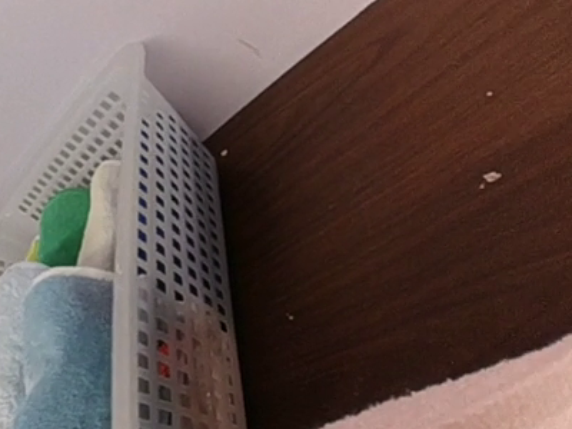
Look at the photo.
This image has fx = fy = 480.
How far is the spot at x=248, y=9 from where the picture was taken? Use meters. 0.315 meters
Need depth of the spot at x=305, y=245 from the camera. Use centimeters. 27.2 centimeters
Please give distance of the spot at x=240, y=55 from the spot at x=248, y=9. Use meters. 0.038 meters
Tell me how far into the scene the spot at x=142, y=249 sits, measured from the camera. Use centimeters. 21.2 centimeters
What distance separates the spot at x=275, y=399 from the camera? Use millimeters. 239 millimeters
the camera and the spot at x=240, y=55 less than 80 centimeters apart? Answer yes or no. Yes
